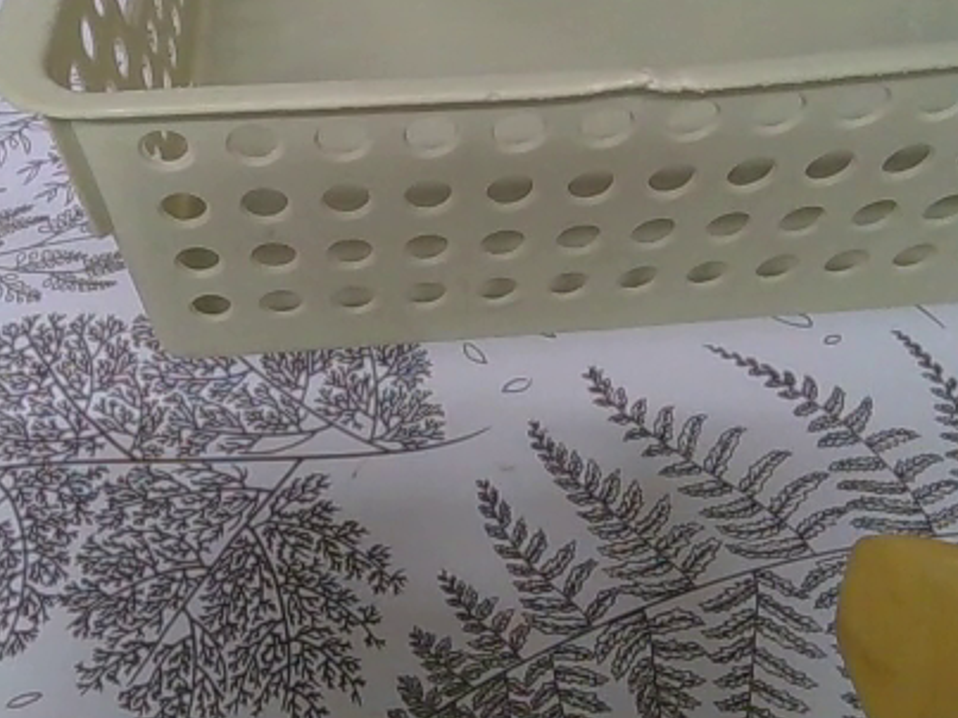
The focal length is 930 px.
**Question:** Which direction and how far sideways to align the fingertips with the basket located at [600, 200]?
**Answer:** The side-to-side move that centers the gripper on the basket located at [600, 200] is 0.043m right.

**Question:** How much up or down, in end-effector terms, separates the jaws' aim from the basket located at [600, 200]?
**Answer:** In gripper coordinates, the vertical delta from the gripper's pointing axis to the basket located at [600, 200] is 0.004m up.

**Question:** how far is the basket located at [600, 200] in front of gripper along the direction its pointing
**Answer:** The fingertips would come level with the basket located at [600, 200] after a forward move of 0.091m.

